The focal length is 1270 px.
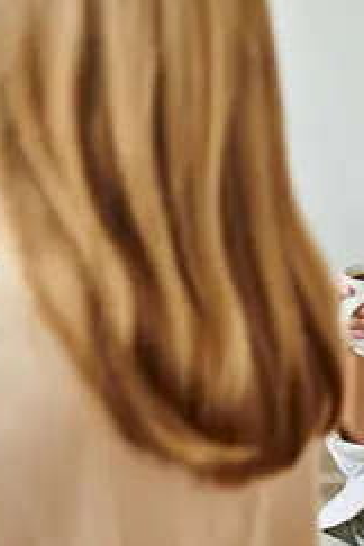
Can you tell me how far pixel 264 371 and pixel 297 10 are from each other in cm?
164

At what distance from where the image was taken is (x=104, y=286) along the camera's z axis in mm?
616

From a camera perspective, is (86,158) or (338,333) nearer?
(86,158)

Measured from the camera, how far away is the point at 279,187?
67 cm

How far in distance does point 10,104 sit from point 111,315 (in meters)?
0.11

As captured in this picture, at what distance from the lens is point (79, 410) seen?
0.62 m

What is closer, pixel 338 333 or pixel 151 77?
pixel 151 77

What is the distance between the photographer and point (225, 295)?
65 centimetres

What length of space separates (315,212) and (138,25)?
1.77 meters

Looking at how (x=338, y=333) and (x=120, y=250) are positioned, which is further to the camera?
(x=338, y=333)

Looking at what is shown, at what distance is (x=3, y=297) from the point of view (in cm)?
64

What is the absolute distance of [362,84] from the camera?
7.46 feet

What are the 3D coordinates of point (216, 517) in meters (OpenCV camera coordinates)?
(0.02, 0.13, 0.71)

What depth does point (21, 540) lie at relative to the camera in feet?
2.05

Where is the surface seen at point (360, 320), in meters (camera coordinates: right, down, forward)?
(0.19, 0.05, 1.36)

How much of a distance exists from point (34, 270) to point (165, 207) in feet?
0.23

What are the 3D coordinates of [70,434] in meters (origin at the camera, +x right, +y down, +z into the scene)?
(-0.05, 0.08, 0.62)

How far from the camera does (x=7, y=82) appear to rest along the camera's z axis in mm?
600

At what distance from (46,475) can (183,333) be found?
9 centimetres

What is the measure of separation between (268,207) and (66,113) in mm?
125

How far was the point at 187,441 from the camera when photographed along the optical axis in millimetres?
657
